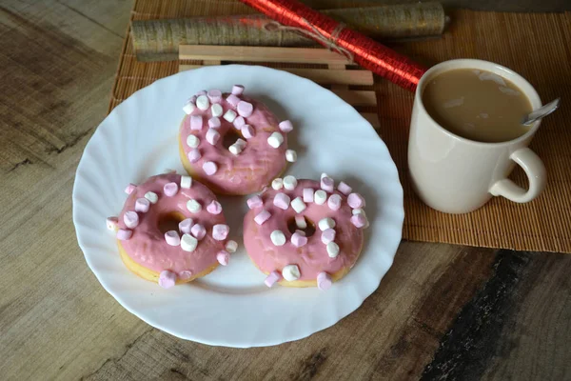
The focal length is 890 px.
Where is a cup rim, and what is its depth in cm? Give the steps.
Position in the image: (488, 68)
Edges: (420, 79), (541, 106)
Size in the image = √((541 - 420)² + (106 - 79)²) = 124 px
Physical size ≈ 8.8 cm
Distance from the camera = focal length × physical size / size in the image = 890 × 8.8 / 124 = 63.2 cm
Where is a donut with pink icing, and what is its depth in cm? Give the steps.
Position in the image: (305, 231)
Edges: (244, 243), (366, 220)
Size in the image = √((366 - 244)² + (243 - 220)²) = 124 px
Physical size ≈ 8.7 cm
Distance from the camera = focal length × physical size / size in the image = 890 × 8.7 / 124 = 62.4 cm
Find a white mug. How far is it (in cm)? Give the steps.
Position in the image: (469, 160)
Edges: (414, 103), (522, 202)
Size in the image = √((522 - 414)² + (202 - 103)²) = 147 px
Physical size ≈ 10.5 cm
Distance from the camera = focal length × physical size / size in the image = 890 × 10.5 / 147 = 63.6 cm
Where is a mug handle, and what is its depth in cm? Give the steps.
Position in the image: (532, 176)
Edges: (507, 198), (539, 157)
Size in the image = √((539 - 507)² + (198 - 157)²) = 52 px
Physical size ≈ 3.5 cm
Distance from the camera = focal length × physical size / size in the image = 890 × 3.5 / 52 = 59.9 cm
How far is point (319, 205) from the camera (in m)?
0.63
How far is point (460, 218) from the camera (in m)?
0.68
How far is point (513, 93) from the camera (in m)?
0.63
